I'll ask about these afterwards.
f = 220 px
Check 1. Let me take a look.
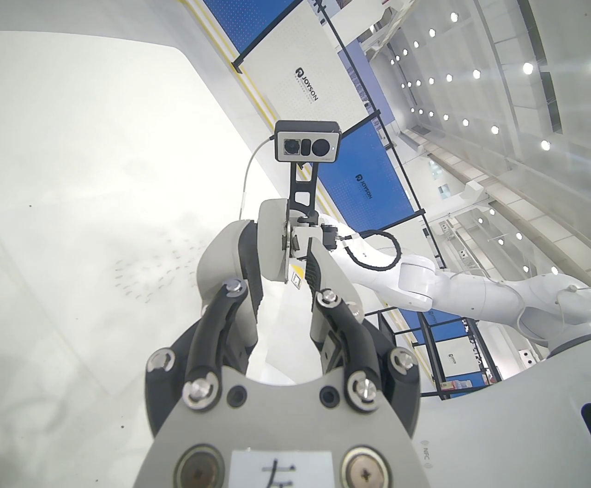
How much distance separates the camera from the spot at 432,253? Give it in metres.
3.38
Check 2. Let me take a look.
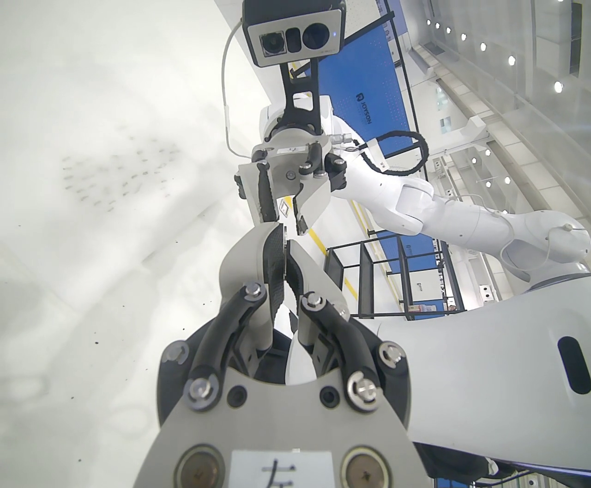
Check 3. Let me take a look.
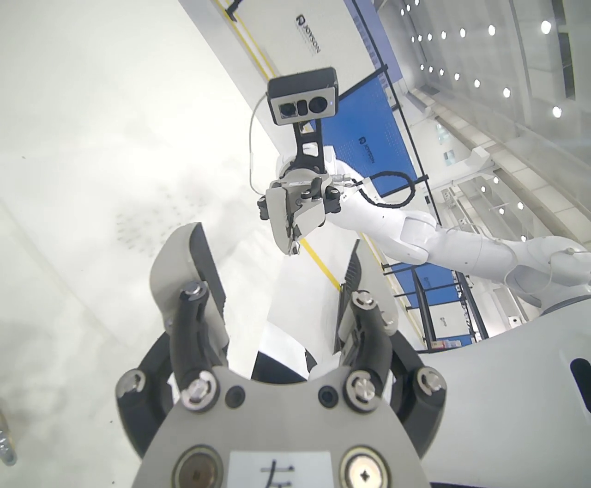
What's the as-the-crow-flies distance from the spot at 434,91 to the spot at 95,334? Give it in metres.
9.70
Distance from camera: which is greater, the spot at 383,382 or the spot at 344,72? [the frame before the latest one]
spot at 344,72
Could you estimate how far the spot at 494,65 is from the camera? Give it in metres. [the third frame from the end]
4.37
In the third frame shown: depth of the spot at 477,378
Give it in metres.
0.34
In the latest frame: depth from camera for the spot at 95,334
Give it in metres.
0.20
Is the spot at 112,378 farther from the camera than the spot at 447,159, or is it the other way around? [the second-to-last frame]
spot at 447,159
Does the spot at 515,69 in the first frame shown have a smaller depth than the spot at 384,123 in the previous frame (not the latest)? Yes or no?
no
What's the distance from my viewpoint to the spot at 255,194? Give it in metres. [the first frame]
0.58
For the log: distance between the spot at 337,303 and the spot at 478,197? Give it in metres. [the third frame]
5.80
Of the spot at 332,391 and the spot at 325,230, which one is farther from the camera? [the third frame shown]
spot at 325,230
